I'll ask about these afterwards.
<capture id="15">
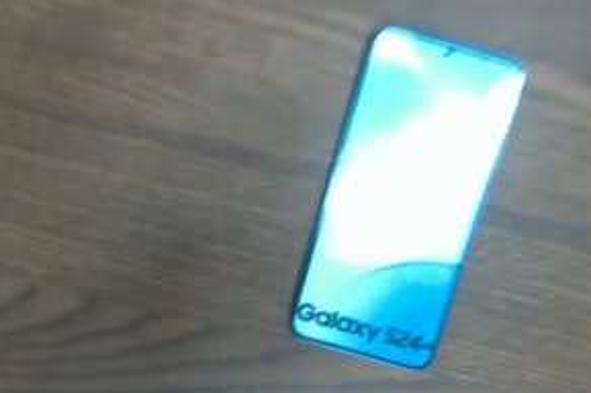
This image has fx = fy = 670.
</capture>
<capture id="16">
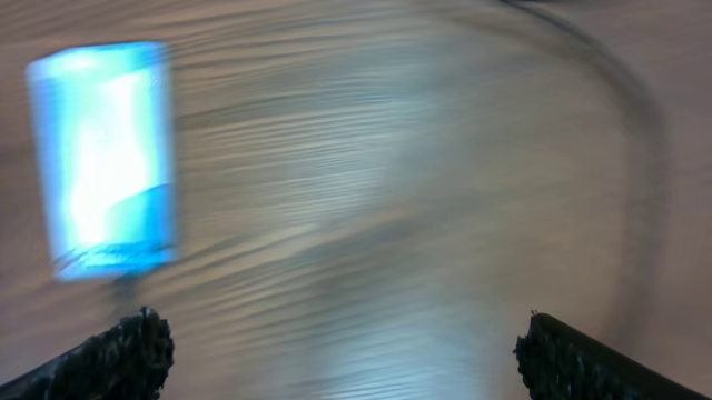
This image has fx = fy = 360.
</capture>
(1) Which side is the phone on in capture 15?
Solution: Right
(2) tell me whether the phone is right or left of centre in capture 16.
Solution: Left
